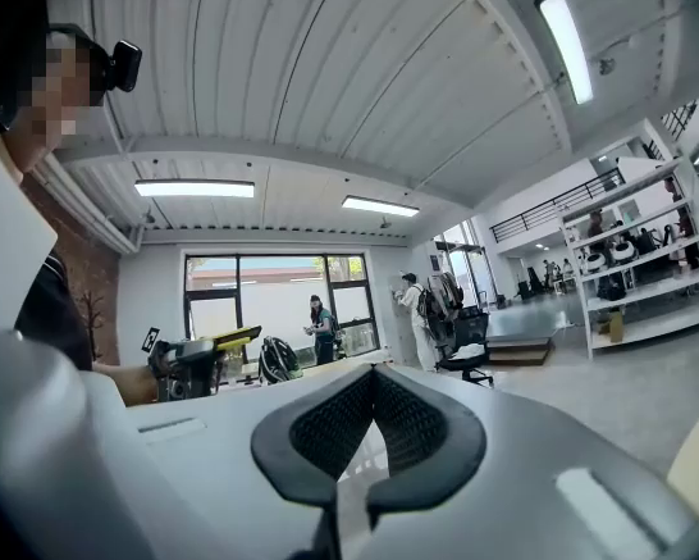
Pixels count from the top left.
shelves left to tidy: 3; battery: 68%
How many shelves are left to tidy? 3 shelves
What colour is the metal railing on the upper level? The railing is black.
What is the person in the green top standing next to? The person in the green top is standing next to the window.
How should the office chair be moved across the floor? Roll it gently by its backrest.
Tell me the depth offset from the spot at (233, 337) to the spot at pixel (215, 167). Close to 1.37m.
